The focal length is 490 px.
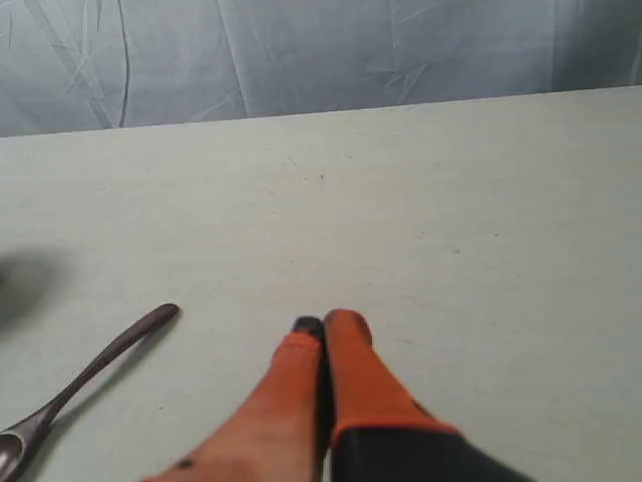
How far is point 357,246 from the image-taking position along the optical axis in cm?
42.8

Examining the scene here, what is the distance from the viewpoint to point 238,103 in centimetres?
82.6

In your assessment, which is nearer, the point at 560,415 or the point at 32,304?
the point at 560,415

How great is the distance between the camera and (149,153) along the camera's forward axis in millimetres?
638

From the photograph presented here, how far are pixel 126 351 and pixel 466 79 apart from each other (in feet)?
2.058

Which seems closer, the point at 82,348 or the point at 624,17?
the point at 82,348

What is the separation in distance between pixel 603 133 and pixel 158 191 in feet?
1.609

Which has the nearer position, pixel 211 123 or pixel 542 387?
pixel 542 387

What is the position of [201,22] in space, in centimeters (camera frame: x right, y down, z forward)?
(-18.0, -30.0, 75.7)

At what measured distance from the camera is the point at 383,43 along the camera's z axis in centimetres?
74.7

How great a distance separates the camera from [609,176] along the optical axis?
472 mm

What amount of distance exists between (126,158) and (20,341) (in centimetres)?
30.5

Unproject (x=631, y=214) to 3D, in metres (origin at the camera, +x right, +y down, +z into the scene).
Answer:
(0.263, -0.005, 0.421)

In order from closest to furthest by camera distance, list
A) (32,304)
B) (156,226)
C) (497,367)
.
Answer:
(497,367) < (32,304) < (156,226)

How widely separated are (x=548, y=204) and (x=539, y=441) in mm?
236

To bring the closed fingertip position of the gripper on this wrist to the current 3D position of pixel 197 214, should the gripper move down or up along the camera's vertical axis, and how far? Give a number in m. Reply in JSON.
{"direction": "up", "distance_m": 0.040}

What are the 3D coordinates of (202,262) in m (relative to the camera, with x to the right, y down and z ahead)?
(-0.104, 0.037, 0.436)

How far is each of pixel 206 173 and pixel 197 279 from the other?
192 millimetres

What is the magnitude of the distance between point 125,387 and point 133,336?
0.128 ft

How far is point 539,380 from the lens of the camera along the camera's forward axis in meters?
0.302

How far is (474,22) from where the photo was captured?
2.352 feet

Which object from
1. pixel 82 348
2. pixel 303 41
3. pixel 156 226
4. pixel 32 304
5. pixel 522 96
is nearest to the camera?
pixel 82 348

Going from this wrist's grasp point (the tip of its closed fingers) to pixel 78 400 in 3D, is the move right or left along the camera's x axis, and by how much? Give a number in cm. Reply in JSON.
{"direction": "left", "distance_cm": 16.2}

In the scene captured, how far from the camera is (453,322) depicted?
1.136 ft

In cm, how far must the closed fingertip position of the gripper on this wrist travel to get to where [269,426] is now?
4.8

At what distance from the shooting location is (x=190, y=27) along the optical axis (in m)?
0.763

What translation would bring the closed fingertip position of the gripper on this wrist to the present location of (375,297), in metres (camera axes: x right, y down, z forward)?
(0.041, 0.025, 0.255)
